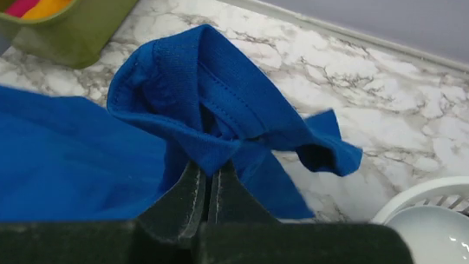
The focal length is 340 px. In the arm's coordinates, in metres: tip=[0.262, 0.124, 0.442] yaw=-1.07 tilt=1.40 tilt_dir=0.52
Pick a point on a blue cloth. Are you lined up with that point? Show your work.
Blue cloth: pixel (187, 88)
Where the gripper would land, going straight down: (213, 160)
Gap right in the picture: about -0.005 m
Gap up in the picture: about 0.012 m
Picture right, in the arm's axes = (cos(yaw), sin(yaw)) = (cos(-1.07), sin(-1.07)) = (0.480, -0.877)
Picture up, in the arm's axes = (-sin(yaw), cos(yaw)) = (0.877, 0.480)
Move = gap right * picture right + gap up * picture up = -0.005 * (0.480, -0.877) + 0.012 * (0.877, 0.480) = (0.008, 0.010) m
Target = tip + move = (0.262, 0.124) + (0.008, 0.010) = (0.270, 0.134) m
Distance to move = sqrt(0.008^2 + 0.010^2) = 0.013 m
Lined up (within 0.02 m)? 0.013 < 0.02, so yes
